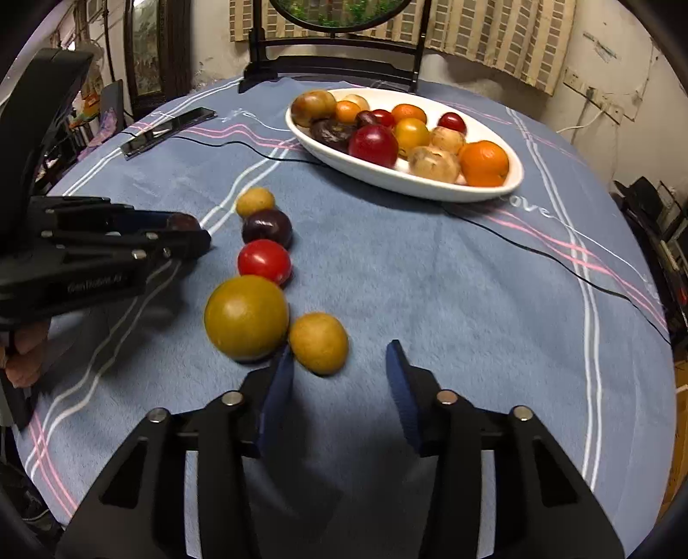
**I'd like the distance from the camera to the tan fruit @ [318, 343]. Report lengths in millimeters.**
108 millimeters.

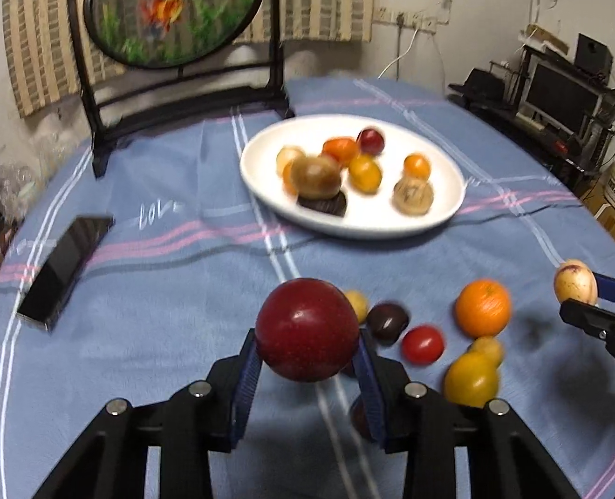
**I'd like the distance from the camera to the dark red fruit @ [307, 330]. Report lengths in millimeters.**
97 millimeters.

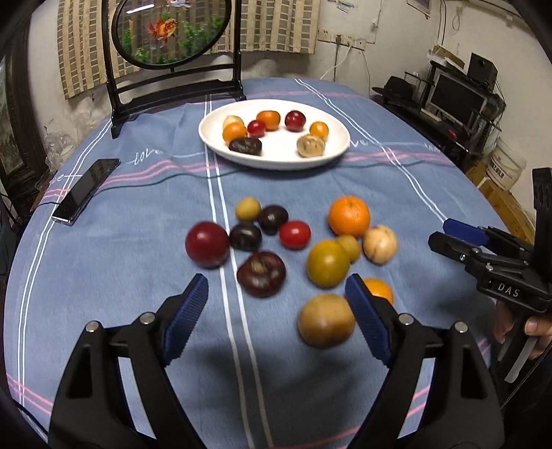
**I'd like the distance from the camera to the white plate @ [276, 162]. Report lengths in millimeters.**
253 millimeters.

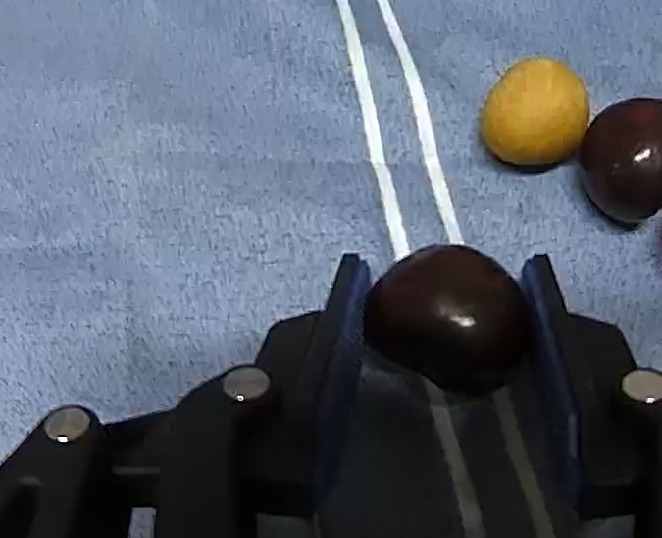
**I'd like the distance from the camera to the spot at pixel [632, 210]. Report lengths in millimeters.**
123 millimeters.

